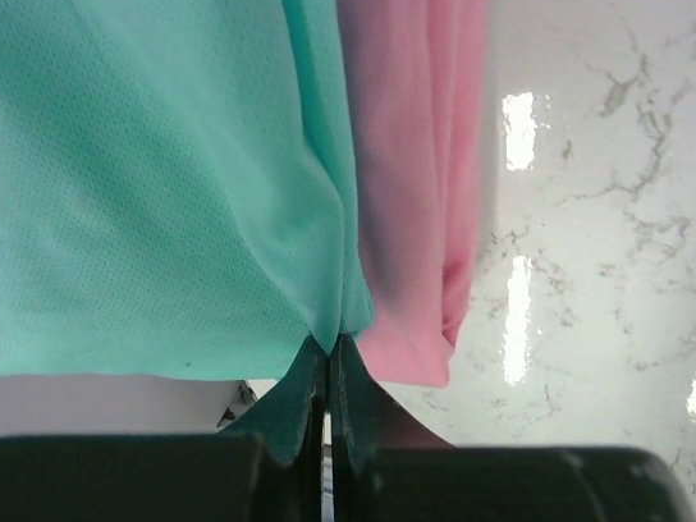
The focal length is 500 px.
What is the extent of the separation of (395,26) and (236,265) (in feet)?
0.261

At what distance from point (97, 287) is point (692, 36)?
7.28 inches

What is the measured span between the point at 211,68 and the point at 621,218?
147 mm

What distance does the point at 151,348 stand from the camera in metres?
0.168

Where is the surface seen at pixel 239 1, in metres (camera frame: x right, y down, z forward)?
(-0.022, -0.053, 0.104)

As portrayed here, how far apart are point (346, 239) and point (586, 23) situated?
0.307ft

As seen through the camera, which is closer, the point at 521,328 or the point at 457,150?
the point at 457,150

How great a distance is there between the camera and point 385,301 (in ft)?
0.542

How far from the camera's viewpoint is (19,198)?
14.4 centimetres

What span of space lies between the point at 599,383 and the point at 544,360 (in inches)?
1.09

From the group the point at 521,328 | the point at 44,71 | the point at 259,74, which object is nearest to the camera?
the point at 259,74

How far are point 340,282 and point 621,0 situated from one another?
0.353ft

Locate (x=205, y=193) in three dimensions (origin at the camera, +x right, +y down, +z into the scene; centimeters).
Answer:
(-4.1, -1.9, 14.4)

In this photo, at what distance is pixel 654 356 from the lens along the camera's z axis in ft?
0.707

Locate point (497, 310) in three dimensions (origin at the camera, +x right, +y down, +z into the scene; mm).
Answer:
(68, 23, 231)

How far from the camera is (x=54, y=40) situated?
0.128 m

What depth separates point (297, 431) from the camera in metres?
0.076

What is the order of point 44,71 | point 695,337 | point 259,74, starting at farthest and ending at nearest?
point 695,337 > point 44,71 > point 259,74

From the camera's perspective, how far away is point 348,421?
0.082m

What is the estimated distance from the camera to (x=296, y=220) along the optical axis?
0.129 m

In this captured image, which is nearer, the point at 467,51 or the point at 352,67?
the point at 352,67

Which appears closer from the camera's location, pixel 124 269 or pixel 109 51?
pixel 109 51

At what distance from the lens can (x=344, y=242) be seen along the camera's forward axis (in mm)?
129
